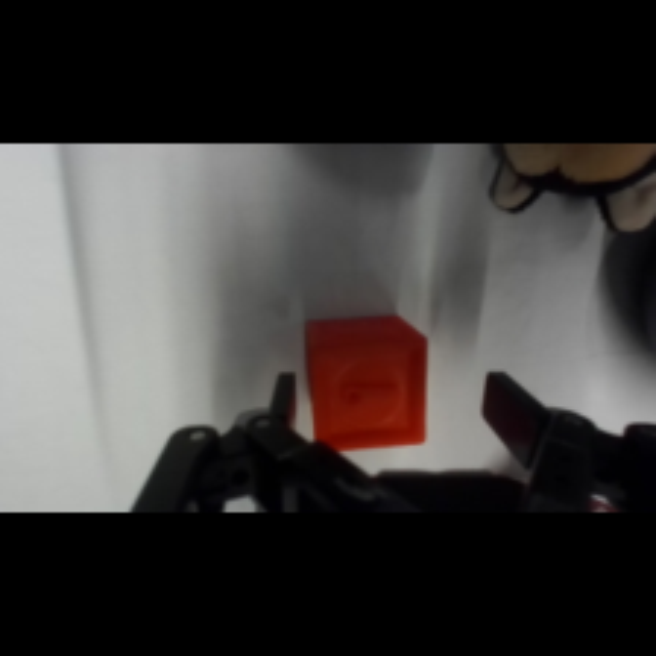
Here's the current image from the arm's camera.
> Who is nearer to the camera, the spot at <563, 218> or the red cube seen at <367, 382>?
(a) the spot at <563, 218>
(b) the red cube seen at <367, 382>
(b) the red cube seen at <367, 382>
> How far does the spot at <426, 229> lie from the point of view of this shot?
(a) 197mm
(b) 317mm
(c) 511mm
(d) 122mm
(a) 197mm
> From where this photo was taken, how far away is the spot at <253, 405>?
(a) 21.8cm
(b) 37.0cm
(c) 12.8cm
(a) 21.8cm
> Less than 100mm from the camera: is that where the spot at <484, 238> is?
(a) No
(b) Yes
(a) No
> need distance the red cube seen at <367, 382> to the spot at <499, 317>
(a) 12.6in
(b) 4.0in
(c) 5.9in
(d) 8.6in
(b) 4.0in
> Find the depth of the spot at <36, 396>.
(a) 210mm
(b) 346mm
(a) 210mm
